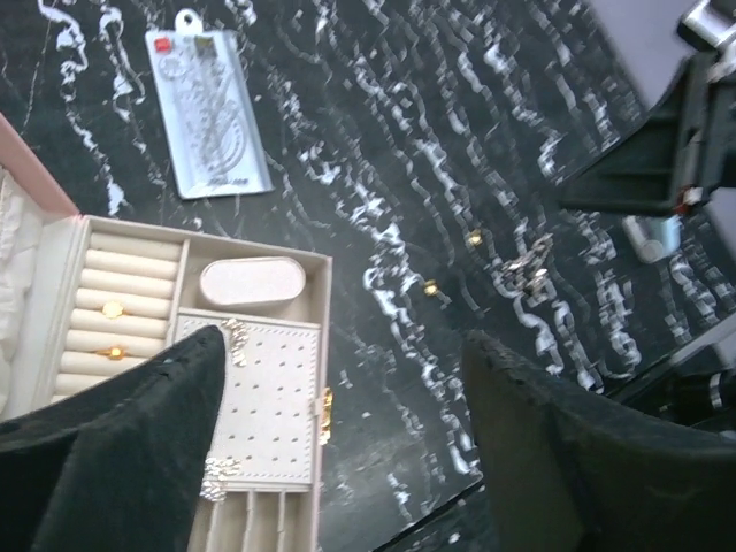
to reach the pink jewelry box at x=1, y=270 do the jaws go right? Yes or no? no
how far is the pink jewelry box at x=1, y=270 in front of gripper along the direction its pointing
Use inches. 3.4
